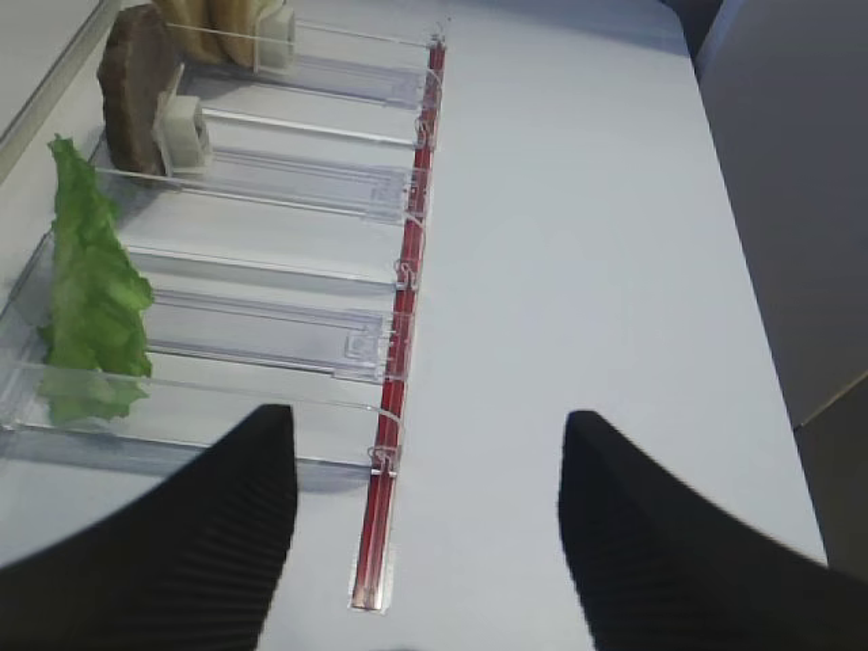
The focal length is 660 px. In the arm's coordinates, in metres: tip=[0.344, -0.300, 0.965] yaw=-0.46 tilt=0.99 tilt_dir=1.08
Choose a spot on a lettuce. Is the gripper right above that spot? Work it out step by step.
Lettuce: at (88, 292)
Where the gripper would land: (411, 619)
Error right in the image ≈ -0.128 m
Error up in the image ≈ 0.100 m
Image right, in the arm's axes = (cos(yaw), sin(yaw)) = (cos(-0.46), sin(-0.46)) = (0.896, -0.444)
Image up, in the arm's axes = (-sin(yaw), cos(yaw)) = (0.444, 0.896)
Move = error right × image right + error up × image up = -0.128 × (0.896, -0.444) + 0.100 × (0.444, 0.896) = (-0.070, 0.146) m
Goal = tip + move = (0.344, -0.300) + (-0.070, 0.146) = (0.274, -0.154) m
Length of the move = √((-0.070)² + 0.146²) = 0.162 m
Lined up (within 0.02 m)? 0.162 ≥ 0.02, so no
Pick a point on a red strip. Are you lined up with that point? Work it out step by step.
Red strip: at (406, 311)
Where the gripper would land: (411, 619)
Error right in the image ≈ -0.007 m
Error up in the image ≈ 0.149 m
Image right, in the arm's axes = (cos(yaw), sin(yaw)) = (cos(-0.46), sin(-0.46)) = (0.896, -0.444)
Image up, in the arm's axes = (-sin(yaw), cos(yaw)) = (0.444, 0.896)
Move = error right × image right + error up × image up = -0.007 × (0.896, -0.444) + 0.149 × (0.444, 0.896) = (0.060, 0.137) m
Goal = tip + move = (0.344, -0.300) + (0.060, 0.137) = (0.404, -0.163) m
Length of the move = √(0.060² + 0.137²) = 0.150 m
Lined up (within 0.02 m)? 0.150 ≥ 0.02, so no
